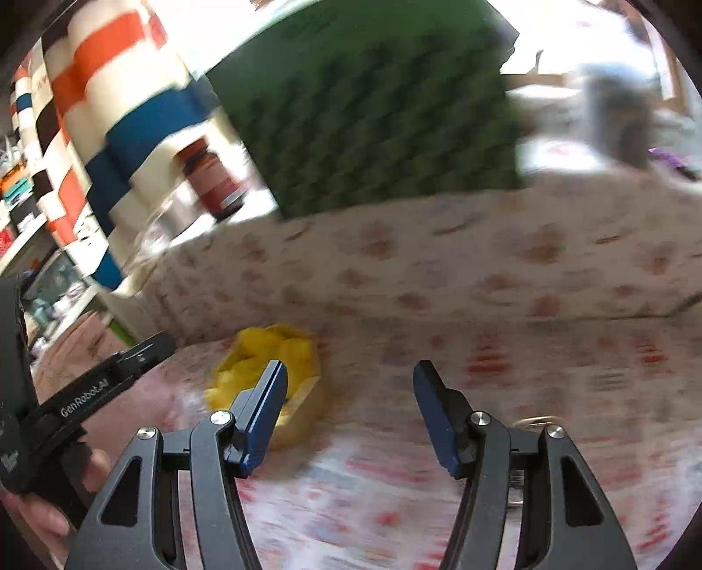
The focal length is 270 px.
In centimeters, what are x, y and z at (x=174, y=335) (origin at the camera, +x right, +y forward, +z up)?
(-39.3, 50.2, -8.7)

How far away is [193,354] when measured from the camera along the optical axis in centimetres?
38.5

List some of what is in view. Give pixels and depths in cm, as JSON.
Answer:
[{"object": "box", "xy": [252, 369], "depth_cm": 27.4}]

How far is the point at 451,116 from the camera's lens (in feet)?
0.346

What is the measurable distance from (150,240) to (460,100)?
16.93 inches

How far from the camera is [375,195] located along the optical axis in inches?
6.21

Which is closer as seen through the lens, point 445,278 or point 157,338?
point 157,338

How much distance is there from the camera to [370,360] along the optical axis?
0.251 meters

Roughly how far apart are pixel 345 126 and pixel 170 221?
0.357m

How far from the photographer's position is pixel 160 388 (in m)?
0.302

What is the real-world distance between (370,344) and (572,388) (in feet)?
0.643

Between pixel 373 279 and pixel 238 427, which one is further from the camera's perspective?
pixel 373 279

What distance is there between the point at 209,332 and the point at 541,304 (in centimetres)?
51.6

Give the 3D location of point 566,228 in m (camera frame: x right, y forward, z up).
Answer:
(0.152, 0.141, 0.048)

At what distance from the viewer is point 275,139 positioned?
0.143 metres

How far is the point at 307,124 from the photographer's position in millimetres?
131

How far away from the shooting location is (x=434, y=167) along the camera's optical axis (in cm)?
13.1

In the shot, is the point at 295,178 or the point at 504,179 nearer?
the point at 504,179
